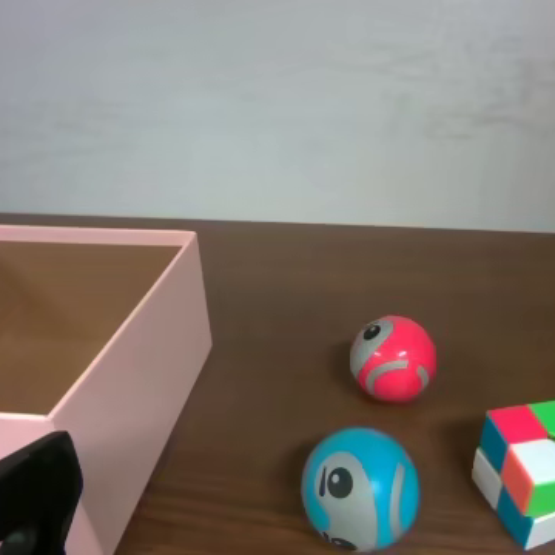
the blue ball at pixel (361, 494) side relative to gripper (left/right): Right
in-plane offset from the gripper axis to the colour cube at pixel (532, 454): Right: 4.2 in and down: 4.5 in
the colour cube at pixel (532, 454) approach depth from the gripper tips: 4.7 in
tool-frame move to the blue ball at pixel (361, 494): Right: 0.7 in, down: 4.6 in and forward: 3.8 in
